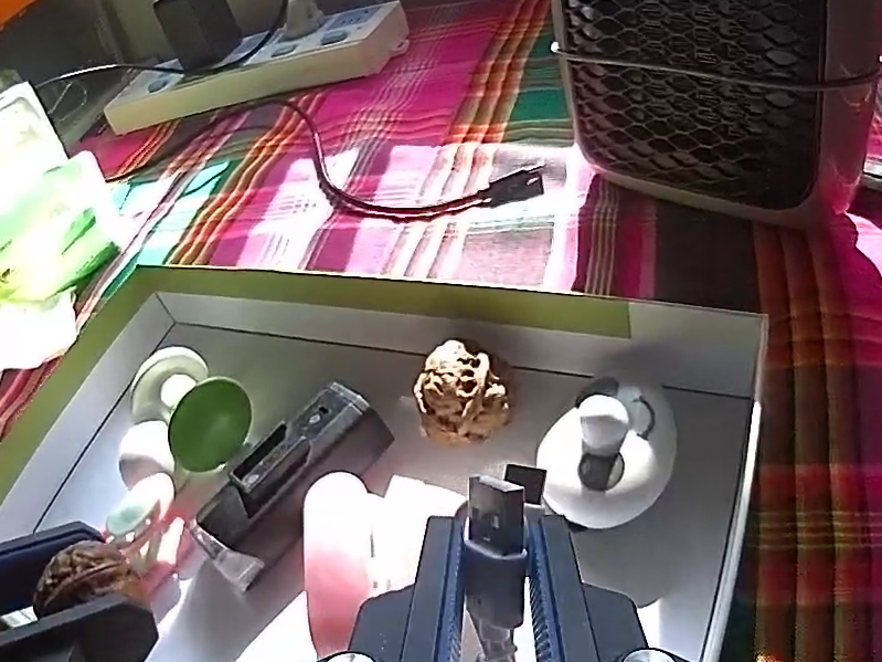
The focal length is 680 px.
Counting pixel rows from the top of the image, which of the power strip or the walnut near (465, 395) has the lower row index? the power strip
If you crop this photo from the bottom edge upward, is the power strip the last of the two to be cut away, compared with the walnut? yes
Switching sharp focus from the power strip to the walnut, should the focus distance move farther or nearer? nearer
